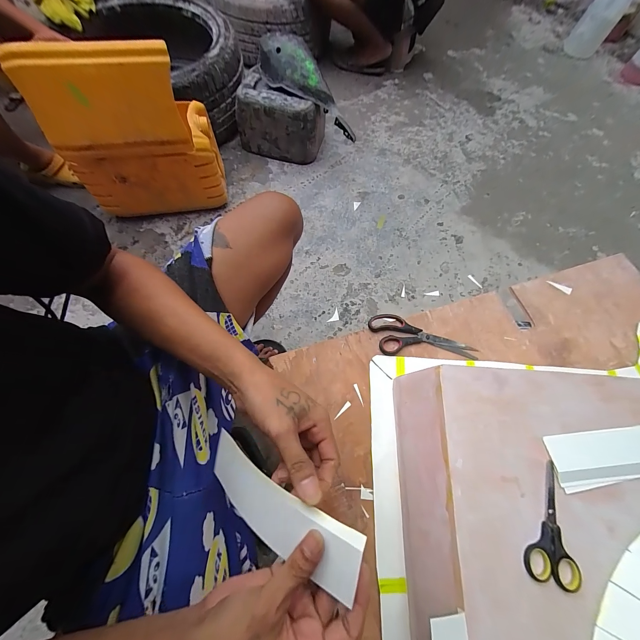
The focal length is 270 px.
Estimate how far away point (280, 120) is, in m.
0.97
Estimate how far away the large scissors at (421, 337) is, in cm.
57.7
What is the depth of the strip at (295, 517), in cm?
26.6
